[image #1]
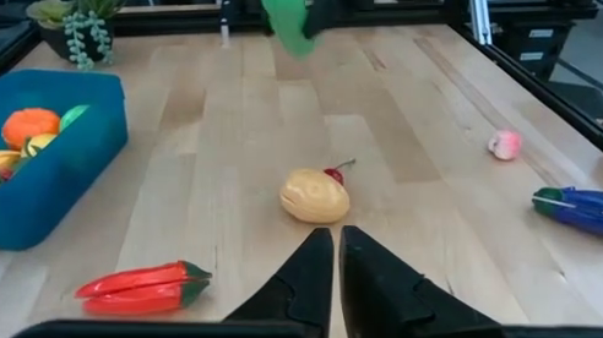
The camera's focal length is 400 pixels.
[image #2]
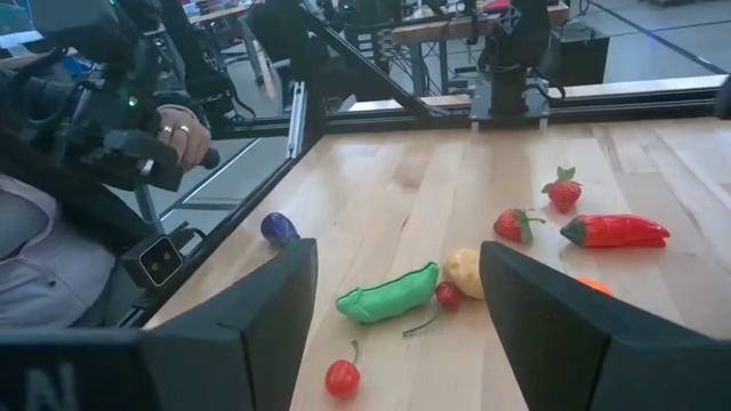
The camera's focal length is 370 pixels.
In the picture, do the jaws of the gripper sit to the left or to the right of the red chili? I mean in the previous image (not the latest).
right
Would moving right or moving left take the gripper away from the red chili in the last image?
left
